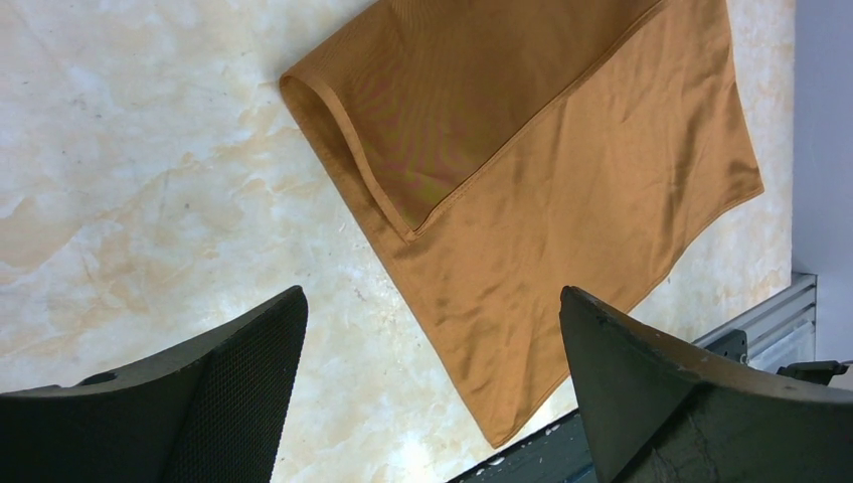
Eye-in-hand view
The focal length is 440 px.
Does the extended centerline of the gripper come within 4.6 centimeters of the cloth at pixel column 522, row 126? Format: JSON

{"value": false}

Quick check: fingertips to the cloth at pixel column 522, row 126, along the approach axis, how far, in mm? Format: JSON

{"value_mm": 208}

